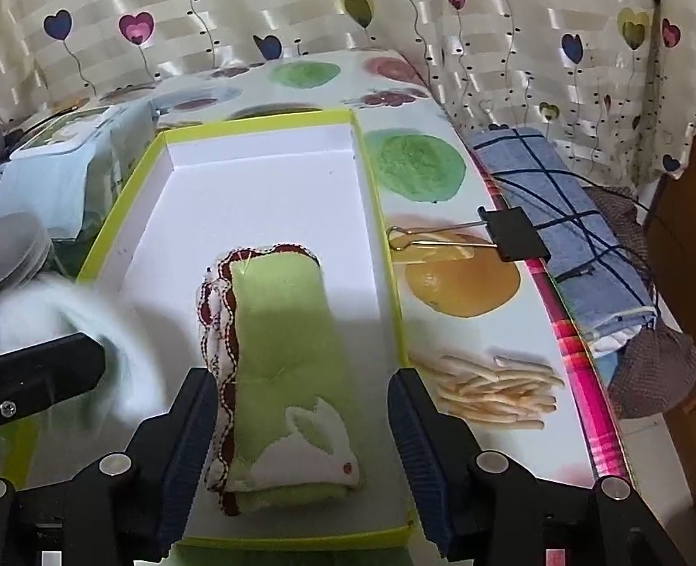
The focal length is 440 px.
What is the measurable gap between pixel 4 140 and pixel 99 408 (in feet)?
1.57

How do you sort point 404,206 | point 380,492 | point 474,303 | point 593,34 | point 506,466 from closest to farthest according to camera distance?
point 506,466 < point 380,492 < point 474,303 < point 404,206 < point 593,34

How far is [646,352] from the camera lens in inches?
19.60

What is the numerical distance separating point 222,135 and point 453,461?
0.29 m

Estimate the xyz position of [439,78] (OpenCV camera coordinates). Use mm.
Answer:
(136, -286, 561)

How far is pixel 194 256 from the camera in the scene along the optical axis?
24.5 centimetres

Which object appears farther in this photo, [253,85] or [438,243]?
[253,85]

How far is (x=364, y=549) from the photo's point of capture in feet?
0.44

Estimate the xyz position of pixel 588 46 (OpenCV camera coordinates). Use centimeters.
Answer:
(39.5, -36.5, 54.1)

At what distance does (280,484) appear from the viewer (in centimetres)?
12.2

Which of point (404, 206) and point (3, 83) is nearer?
point (404, 206)

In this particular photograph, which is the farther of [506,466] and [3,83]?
[3,83]

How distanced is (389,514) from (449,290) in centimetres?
12.3

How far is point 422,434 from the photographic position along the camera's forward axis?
0.297 feet

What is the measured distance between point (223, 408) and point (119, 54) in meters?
0.59

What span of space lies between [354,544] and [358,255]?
0.15 m

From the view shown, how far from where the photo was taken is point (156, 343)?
0.656 feet

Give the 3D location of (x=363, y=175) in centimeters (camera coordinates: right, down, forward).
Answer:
(1.0, -6.8, 27.3)

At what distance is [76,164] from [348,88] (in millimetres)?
287

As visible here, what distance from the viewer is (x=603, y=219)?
0.54 metres

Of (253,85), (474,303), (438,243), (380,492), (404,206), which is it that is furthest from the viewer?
(253,85)

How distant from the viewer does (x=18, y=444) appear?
0.416 ft

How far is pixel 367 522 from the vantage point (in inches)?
4.98
